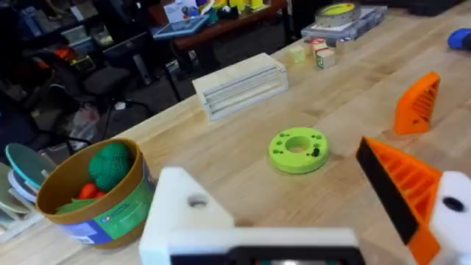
In real life, the wedge located at (416, 103) is about 0.083 m long.
